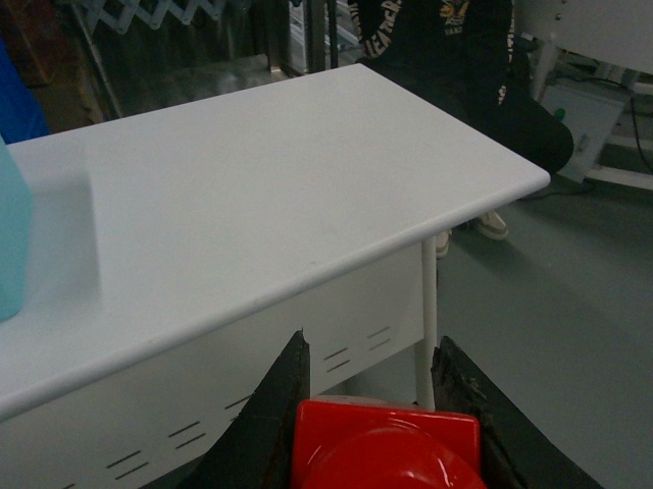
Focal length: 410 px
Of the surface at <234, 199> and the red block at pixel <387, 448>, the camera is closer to the red block at pixel <387, 448>.
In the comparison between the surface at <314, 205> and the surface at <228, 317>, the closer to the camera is the surface at <228, 317>.
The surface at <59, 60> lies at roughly 110.3 centimetres from the camera.
